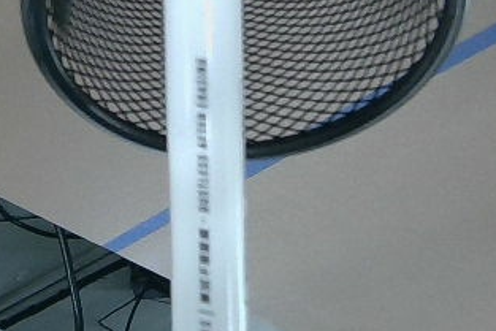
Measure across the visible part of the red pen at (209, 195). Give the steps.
True span ≈ 1.2 cm
Opposite edges: (170, 196), (245, 195)
Span in the image = √((245 - 170)² + (196 - 195)²) = 75 px
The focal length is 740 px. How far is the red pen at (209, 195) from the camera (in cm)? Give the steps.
Distance from the camera = focal length × true span / span in the image = 740 × 1.2 / 75 = 11.8 cm
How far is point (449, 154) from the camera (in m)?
0.357
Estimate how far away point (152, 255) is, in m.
0.428
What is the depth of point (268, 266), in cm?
43.9
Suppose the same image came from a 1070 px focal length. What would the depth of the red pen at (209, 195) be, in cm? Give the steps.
Distance from the camera = focal length × true span / span in the image = 1070 × 1.2 / 75 = 17.1 cm
